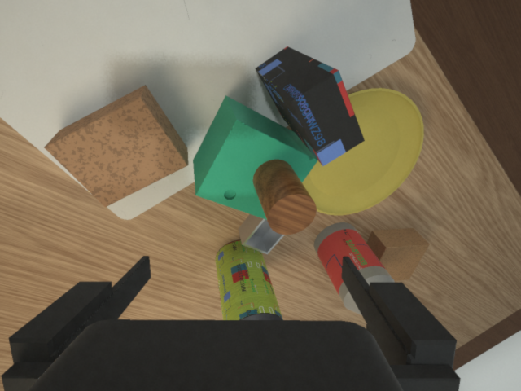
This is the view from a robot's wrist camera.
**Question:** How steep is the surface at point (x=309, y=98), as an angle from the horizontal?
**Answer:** 0°

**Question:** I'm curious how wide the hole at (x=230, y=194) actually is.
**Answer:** 1.1 cm

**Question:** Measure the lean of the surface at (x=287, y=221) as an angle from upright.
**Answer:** 90°

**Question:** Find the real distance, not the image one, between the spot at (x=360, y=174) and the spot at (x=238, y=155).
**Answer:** 19.7 cm

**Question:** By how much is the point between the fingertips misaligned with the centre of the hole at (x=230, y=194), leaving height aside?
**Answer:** 2.4 cm

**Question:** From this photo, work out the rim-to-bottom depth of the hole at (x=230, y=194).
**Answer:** 0.3 cm

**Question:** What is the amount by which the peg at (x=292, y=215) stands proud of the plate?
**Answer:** 5.6 cm

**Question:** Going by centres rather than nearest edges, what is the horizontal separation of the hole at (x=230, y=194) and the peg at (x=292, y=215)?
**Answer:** 4.3 cm

